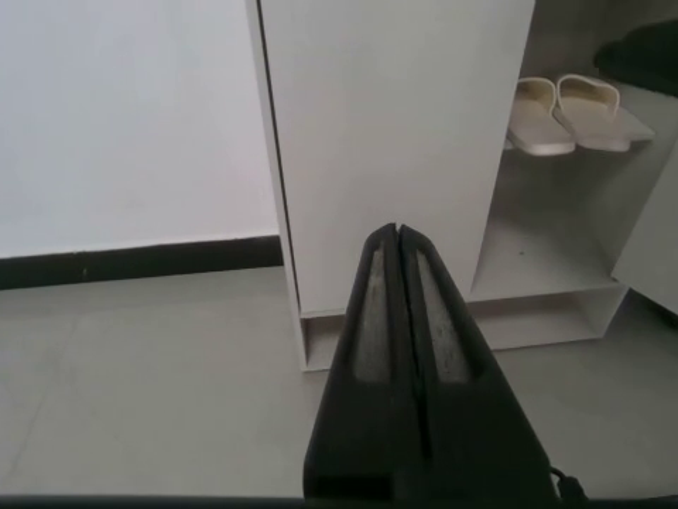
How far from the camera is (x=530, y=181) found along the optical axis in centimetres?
89.2

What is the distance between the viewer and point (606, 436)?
694 mm

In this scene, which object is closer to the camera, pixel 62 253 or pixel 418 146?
pixel 418 146

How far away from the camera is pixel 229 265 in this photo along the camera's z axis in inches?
37.82

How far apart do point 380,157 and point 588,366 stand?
562 millimetres

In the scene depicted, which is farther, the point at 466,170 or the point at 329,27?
the point at 466,170

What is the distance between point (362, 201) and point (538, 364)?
0.473 meters

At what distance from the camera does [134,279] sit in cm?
95.7

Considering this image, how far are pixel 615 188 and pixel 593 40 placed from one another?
0.252 meters

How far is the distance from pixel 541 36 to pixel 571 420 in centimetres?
62.6

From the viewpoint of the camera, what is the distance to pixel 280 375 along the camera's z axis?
792mm

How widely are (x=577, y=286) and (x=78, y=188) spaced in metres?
0.863

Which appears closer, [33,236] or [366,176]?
[366,176]

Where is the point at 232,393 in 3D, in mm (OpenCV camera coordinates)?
(-176, 231, 773)

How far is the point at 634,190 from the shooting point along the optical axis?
676 mm

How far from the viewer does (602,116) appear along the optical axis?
2.068 ft

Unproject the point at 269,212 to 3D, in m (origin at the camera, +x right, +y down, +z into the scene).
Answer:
(-0.132, -0.080, 0.894)

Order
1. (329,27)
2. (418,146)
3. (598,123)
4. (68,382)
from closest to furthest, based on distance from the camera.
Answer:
1. (329,27)
2. (418,146)
3. (598,123)
4. (68,382)

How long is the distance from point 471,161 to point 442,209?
0.070 m

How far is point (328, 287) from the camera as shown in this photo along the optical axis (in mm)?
629

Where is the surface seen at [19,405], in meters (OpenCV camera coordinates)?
(-0.527, 0.249, 0.778)

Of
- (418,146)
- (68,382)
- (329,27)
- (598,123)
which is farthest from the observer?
(68,382)

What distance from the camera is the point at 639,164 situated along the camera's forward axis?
0.662 meters
